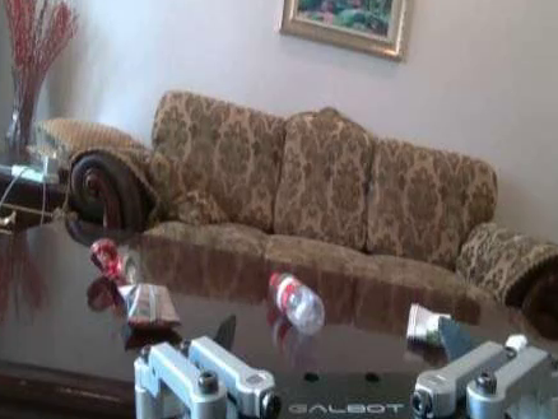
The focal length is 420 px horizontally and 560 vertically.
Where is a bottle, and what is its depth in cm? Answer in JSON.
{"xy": [297, 301], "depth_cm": 85.1}
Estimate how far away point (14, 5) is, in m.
2.322
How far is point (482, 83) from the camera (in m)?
2.724
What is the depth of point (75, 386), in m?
0.550
